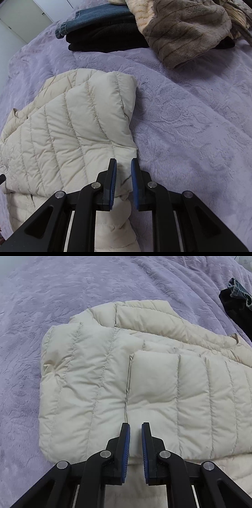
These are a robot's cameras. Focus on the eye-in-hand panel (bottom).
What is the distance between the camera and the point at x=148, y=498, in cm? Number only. 10.6
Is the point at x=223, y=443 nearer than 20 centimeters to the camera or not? Yes
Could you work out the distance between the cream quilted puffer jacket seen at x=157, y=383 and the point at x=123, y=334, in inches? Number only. 2.7
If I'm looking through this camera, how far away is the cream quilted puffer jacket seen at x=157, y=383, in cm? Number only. 14.2
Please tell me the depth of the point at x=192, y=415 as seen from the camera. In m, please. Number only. 0.132
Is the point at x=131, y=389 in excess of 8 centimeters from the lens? Yes
